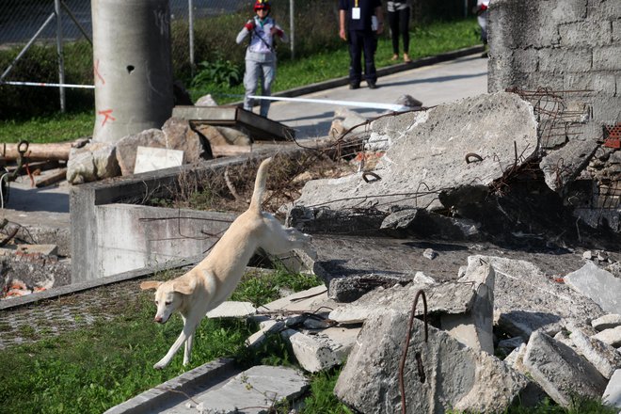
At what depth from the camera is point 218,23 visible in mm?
31375

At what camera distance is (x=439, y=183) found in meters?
12.5

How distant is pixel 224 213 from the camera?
13346 mm

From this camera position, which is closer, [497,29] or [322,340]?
[322,340]

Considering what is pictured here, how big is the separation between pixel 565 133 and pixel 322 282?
4583 millimetres

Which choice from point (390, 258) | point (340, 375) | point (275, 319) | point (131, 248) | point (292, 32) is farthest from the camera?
point (292, 32)

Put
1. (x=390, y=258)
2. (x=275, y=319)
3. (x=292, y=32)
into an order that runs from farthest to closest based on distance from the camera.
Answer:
1. (x=292, y=32)
2. (x=390, y=258)
3. (x=275, y=319)

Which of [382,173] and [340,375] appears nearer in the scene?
[340,375]

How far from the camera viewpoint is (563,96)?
14.8 meters

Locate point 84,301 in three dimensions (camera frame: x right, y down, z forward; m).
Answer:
(-1.71, 0.72, 11.39)

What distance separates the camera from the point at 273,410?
8031 millimetres

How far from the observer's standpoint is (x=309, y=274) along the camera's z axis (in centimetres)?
1154

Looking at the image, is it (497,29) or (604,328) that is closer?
(604,328)

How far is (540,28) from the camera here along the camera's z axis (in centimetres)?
1494

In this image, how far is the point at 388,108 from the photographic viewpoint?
837 inches

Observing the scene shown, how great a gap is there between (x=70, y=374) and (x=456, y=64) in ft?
82.3

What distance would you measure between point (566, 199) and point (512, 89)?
79.6 inches

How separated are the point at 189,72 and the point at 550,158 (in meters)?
18.2

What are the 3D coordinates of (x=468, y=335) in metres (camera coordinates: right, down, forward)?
(0.90, 0.74, 8.62)

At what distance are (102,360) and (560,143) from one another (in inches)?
274

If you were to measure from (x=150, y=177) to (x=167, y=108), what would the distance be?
5.29 m

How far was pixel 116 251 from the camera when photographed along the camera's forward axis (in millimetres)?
14025

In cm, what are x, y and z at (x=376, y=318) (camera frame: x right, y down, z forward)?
(36, 60, 815)
